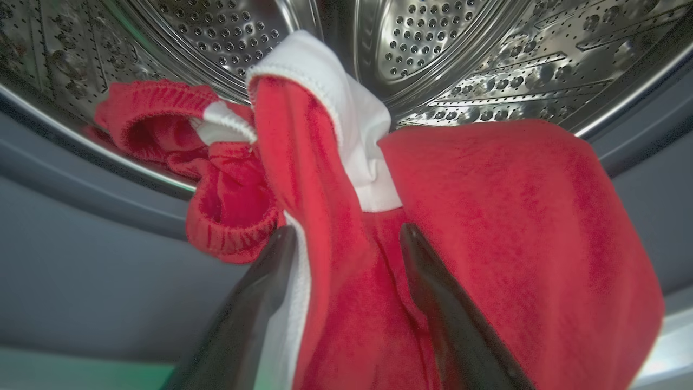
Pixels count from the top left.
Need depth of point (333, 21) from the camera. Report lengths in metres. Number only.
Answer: 0.299
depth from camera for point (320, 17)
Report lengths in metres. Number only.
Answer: 0.296
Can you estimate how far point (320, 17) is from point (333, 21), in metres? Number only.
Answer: 0.016
